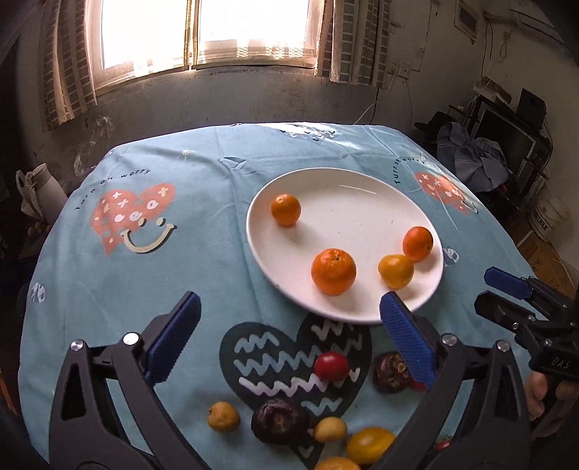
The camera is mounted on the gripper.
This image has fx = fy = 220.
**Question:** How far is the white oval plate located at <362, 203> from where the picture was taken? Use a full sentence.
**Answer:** Measured from the camera, the white oval plate located at <362, 203> is 0.333 meters away.

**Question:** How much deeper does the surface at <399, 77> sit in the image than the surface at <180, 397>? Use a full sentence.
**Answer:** Along the optical axis, the surface at <399, 77> is offset behind the surface at <180, 397> by 0.763 meters.

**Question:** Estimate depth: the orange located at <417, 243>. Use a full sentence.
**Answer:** The estimated depth of the orange located at <417, 243> from the camera is 0.237 meters.

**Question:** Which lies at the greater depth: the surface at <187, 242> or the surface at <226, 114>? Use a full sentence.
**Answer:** Of the surface at <187, 242> and the surface at <226, 114>, the one farther from the camera is the surface at <226, 114>.

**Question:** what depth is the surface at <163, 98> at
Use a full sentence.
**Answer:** The depth of the surface at <163, 98> is 0.738 meters.

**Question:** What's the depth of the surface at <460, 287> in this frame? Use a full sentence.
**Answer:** Relative to the camera, the surface at <460, 287> sits at a depth of 0.228 meters.

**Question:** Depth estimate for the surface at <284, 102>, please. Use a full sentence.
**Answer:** Seen from the camera, the surface at <284, 102> lies at a depth of 0.924 meters.

